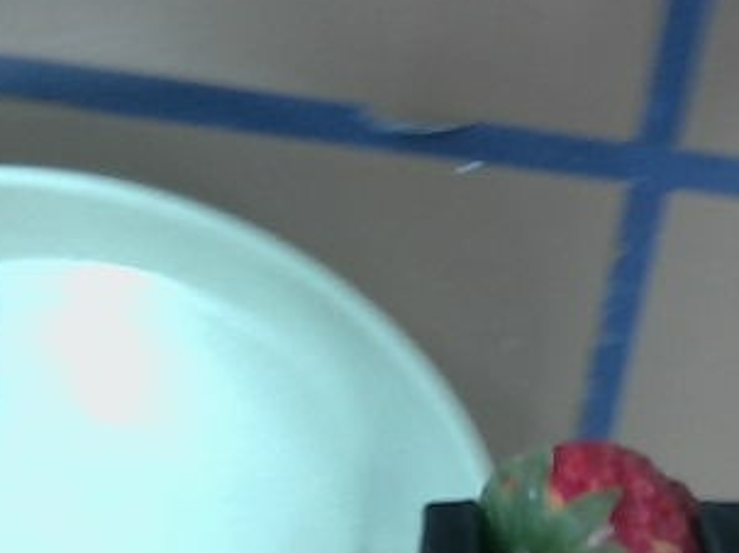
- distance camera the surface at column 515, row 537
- Around 14.7 centimetres
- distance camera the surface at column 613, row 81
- Around 24.2 centimetres
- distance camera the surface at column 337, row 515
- Around 28.3 centimetres
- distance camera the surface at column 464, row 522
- Around 14.6 centimetres
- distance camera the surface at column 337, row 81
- Around 24.3 centimetres
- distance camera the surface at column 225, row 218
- Around 25.0 centimetres
